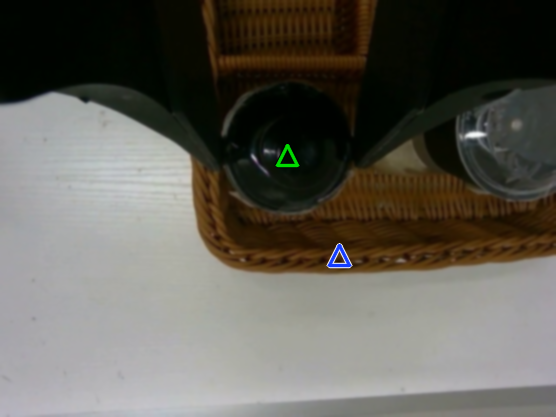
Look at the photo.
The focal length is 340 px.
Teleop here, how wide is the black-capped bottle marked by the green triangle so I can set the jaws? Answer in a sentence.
I'd estimate 51mm.
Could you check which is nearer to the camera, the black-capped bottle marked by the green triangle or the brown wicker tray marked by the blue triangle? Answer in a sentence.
The black-capped bottle is closest.
